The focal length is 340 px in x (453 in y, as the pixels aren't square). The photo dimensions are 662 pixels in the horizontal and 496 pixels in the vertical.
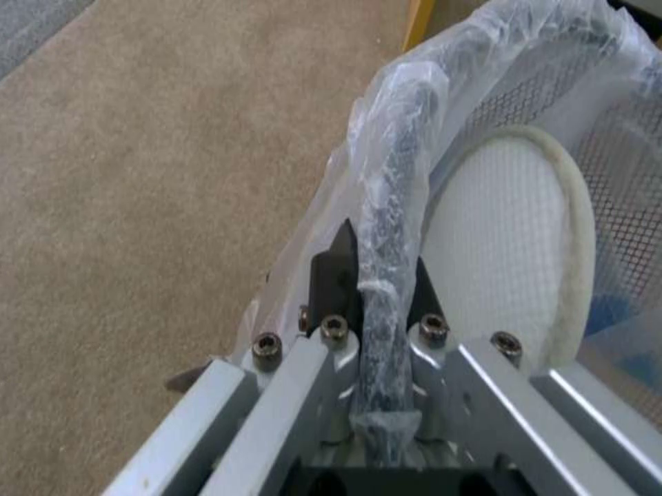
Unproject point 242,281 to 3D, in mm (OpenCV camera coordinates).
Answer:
(-101, 27, 393)

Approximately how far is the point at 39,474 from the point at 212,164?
30.3cm

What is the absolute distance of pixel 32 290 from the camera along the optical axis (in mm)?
340

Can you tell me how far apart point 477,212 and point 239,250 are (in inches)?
12.00

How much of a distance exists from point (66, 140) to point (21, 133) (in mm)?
50

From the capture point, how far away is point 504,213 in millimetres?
160

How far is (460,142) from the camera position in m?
0.168

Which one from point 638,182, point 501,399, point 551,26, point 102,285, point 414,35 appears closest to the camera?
point 501,399

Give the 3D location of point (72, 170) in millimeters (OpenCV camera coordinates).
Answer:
(-317, -74, 410)

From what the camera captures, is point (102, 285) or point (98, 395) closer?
point (98, 395)

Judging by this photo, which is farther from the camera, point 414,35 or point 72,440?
point 414,35

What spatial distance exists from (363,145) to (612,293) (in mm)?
159

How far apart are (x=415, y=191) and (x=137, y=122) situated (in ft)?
1.560

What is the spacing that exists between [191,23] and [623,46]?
0.631 m

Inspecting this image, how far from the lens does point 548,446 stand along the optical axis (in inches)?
2.42

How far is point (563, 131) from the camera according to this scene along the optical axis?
0.166 metres

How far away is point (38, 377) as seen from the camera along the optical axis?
0.308 metres

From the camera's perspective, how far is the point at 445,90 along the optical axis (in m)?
0.126

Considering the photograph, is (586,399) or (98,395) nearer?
(586,399)

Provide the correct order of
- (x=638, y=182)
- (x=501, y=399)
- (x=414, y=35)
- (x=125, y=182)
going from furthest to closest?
(x=414, y=35)
(x=125, y=182)
(x=638, y=182)
(x=501, y=399)

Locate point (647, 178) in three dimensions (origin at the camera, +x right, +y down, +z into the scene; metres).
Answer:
(0.155, -0.026, 0.161)

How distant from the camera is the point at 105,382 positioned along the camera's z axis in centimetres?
31.9

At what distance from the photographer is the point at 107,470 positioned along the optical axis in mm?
291
